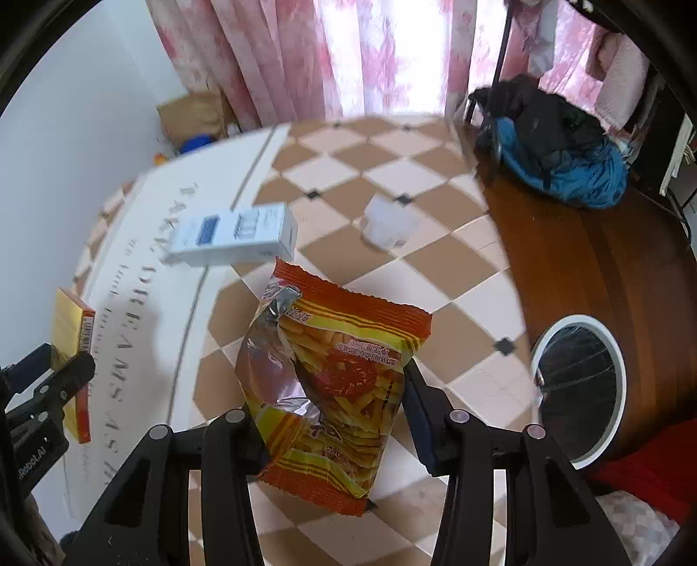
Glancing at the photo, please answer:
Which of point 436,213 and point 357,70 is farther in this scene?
point 357,70

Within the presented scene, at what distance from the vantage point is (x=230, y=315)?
20.1 centimetres

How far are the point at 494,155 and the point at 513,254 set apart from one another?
0.315 metres

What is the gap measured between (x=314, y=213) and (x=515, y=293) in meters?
0.182

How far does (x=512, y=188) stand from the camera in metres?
0.742

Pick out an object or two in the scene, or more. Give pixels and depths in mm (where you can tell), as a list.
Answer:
- crumpled white tissue [387,224]: 215 mm
- round white-rimmed bin [579,387]

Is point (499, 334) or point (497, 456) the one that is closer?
point (497, 456)

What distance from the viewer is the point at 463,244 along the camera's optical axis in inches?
7.85

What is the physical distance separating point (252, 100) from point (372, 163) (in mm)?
662

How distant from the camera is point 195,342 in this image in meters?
0.195

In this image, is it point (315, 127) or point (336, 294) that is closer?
point (336, 294)

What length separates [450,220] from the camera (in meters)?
0.210

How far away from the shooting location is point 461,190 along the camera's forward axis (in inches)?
8.72

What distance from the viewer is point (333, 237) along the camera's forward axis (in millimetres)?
216

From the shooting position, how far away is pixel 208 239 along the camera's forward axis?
0.194 meters

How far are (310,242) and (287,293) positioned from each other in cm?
10.8

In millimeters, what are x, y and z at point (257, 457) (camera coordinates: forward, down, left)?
(65, 47, 26)

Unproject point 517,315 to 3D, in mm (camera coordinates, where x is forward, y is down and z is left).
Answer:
(173, 15, -129)
